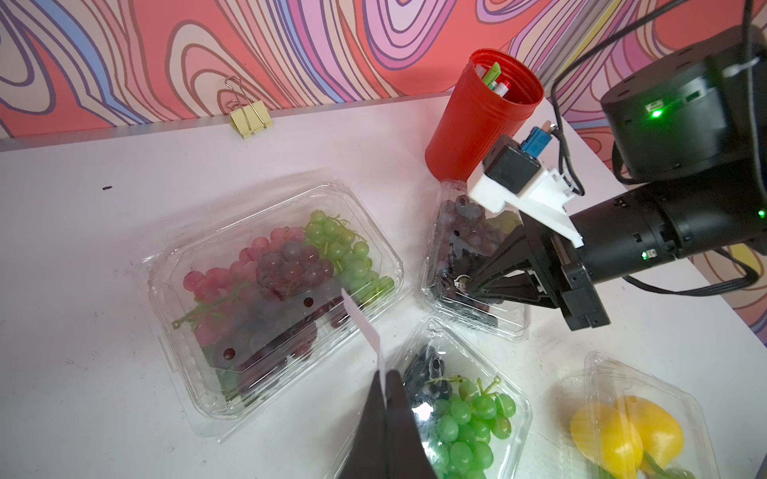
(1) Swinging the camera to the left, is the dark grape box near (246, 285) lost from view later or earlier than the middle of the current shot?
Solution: later
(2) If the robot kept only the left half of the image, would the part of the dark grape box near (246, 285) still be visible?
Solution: yes
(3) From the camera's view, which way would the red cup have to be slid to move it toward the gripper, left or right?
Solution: left
